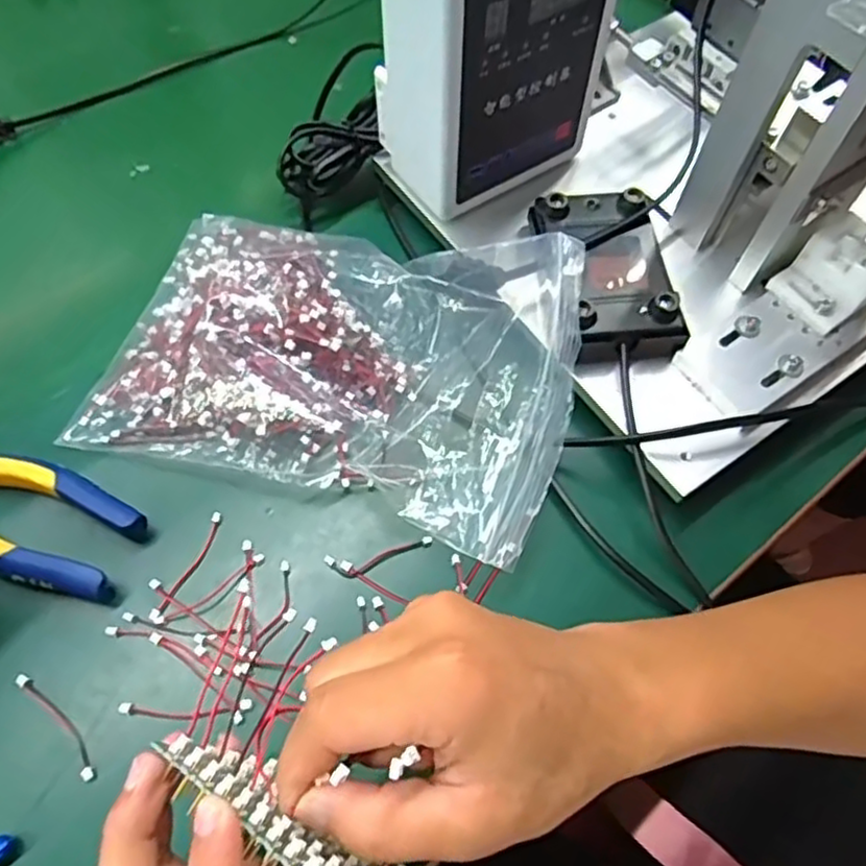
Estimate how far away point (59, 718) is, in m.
0.305
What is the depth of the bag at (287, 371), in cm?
37.0
